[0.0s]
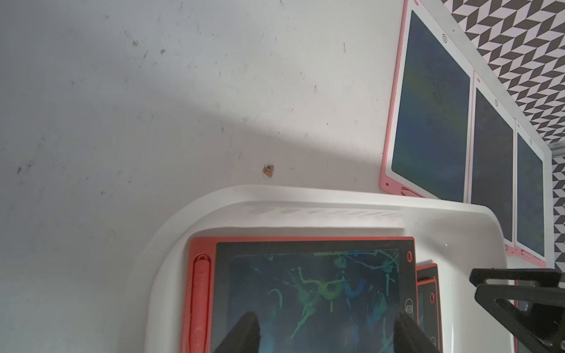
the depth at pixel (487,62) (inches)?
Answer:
17.1 inches
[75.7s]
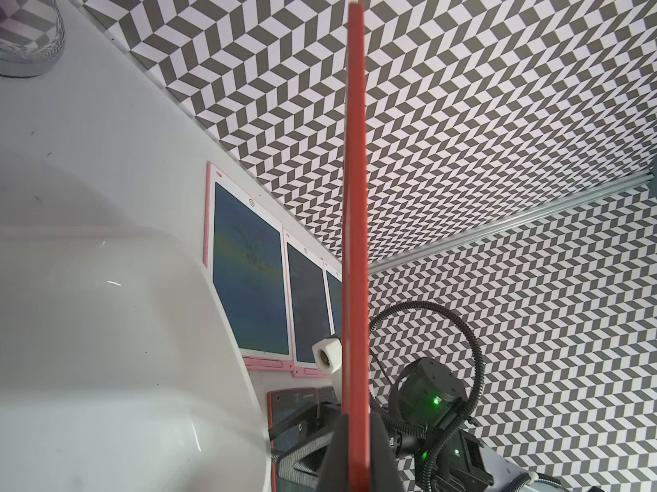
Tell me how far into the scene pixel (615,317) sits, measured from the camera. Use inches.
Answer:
28.6 inches
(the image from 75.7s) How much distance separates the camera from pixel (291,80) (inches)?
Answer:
16.5 inches
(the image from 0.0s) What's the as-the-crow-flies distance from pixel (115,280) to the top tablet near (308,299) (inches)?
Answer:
5.1 inches
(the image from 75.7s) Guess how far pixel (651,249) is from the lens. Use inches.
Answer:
28.8 inches
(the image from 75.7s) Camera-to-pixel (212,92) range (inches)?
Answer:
16.2 inches
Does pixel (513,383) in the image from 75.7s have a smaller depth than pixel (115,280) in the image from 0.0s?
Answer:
no
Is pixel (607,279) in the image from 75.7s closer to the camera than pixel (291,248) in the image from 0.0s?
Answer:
no
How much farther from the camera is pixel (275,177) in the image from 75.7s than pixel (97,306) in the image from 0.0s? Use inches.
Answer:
17.3 inches
